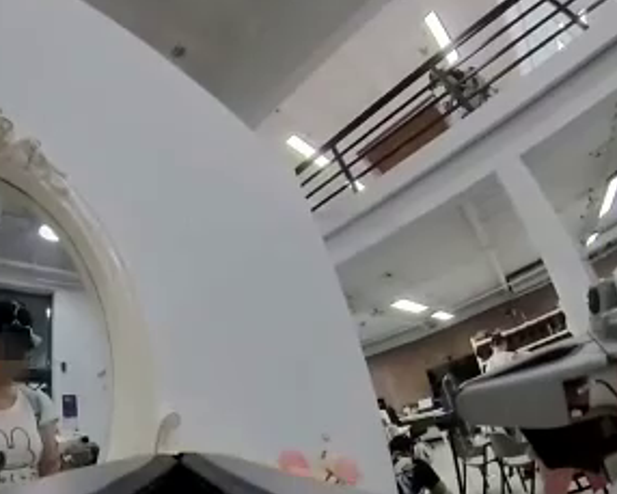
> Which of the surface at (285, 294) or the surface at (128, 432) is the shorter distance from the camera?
the surface at (128, 432)
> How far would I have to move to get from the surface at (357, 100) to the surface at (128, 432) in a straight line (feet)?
17.9 ft
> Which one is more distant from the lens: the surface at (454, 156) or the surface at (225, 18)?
the surface at (225, 18)
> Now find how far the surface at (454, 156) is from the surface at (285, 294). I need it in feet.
7.8 ft
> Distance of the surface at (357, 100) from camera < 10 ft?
nope
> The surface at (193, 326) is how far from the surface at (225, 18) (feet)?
14.9 ft
